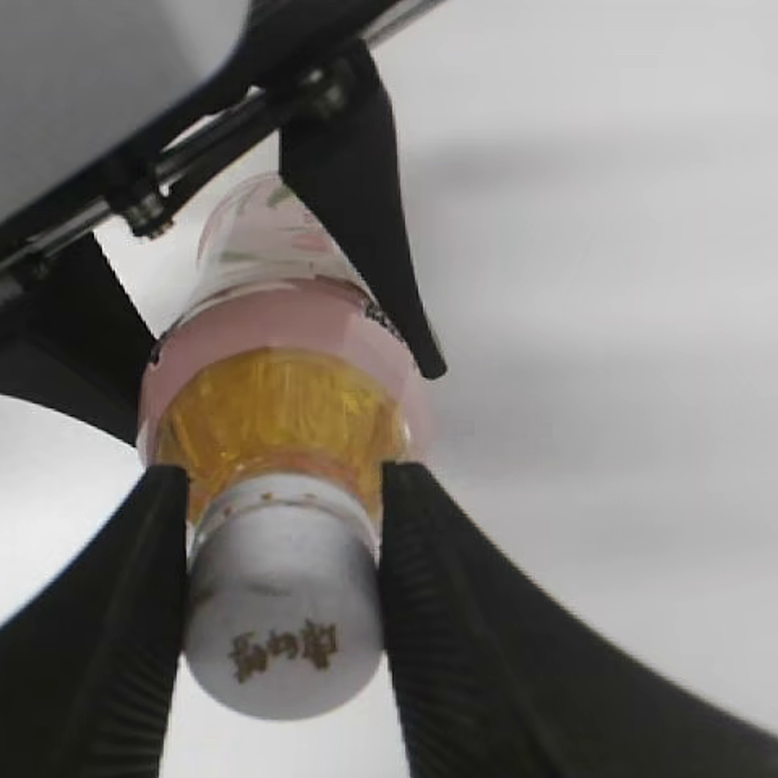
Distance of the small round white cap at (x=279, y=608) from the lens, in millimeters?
Roughly 101 millimeters.

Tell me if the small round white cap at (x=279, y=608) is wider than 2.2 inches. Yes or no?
No.

